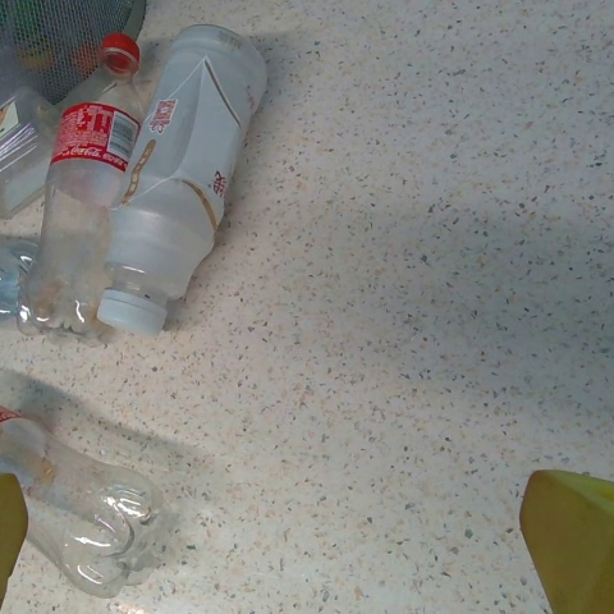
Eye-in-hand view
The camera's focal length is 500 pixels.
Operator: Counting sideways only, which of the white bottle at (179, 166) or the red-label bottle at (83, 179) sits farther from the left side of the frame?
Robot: the white bottle
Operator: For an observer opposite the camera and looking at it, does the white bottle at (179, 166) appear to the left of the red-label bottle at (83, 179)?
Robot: yes
